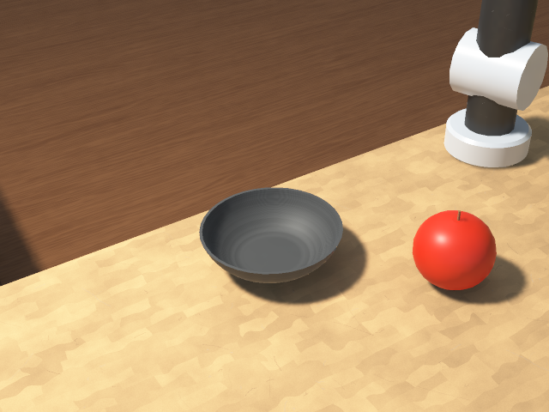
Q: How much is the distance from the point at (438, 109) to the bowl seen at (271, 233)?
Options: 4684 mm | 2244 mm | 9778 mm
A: 2244 mm
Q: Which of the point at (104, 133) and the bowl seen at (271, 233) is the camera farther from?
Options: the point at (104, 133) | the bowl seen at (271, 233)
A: the point at (104, 133)
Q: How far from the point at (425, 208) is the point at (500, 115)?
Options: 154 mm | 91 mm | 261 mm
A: 154 mm
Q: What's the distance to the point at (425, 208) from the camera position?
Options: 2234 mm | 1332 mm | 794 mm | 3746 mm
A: 794 mm
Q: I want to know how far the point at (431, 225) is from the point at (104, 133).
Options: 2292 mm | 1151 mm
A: 2292 mm
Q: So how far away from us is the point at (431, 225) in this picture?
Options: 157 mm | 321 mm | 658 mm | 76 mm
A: 658 mm
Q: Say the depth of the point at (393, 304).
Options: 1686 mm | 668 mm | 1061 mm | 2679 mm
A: 668 mm
